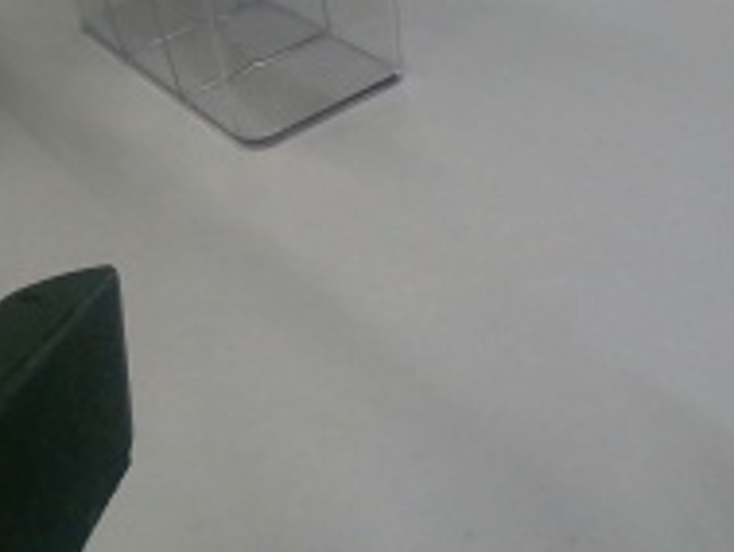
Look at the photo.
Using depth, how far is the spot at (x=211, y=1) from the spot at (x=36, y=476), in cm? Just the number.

16.5

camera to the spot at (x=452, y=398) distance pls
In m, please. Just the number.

0.169

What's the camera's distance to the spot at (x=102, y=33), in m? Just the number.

0.295

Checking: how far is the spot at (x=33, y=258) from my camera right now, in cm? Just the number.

21.5

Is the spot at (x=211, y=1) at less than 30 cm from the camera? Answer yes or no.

Yes.

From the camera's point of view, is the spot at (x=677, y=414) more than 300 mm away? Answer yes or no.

No.

